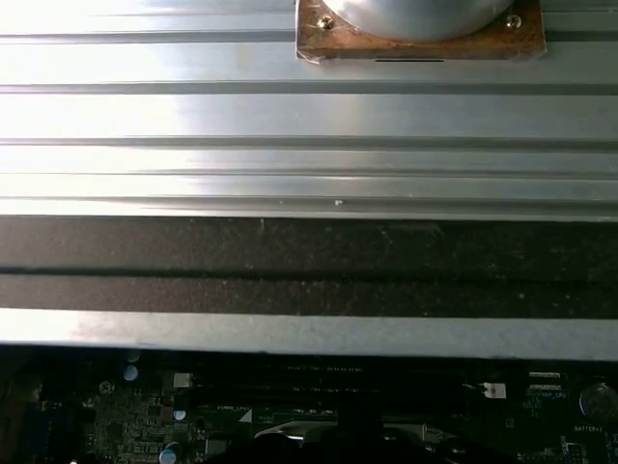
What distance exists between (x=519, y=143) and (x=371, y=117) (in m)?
0.09

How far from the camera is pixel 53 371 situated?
18.6 centimetres

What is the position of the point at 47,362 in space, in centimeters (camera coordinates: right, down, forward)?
(-12.7, 6.2, 18.4)

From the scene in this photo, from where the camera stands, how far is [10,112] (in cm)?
25.5

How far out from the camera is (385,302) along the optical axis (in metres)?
0.05

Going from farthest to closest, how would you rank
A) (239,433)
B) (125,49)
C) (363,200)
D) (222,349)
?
(125,49)
(363,200)
(239,433)
(222,349)

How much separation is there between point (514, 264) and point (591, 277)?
0.01 meters

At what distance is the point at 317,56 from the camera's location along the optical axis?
0.25 metres

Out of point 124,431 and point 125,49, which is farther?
point 125,49

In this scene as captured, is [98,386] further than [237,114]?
No

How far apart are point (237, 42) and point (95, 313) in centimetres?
25.1

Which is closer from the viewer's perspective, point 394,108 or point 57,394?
point 57,394

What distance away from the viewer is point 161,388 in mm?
193

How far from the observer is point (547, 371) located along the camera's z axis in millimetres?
188

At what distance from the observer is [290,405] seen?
0.617 ft

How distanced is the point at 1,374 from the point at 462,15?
0.29 metres

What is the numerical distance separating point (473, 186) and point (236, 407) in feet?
0.61

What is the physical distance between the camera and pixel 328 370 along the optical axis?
0.623 ft

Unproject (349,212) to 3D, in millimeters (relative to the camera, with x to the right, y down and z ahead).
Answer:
(25, -15, 239)

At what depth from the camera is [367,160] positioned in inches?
9.45

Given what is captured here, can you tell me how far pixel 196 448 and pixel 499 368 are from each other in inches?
5.95

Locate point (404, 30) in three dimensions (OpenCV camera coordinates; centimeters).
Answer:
(5.9, -12.7, 23.6)

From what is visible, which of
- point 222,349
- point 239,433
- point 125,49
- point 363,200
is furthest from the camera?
point 125,49
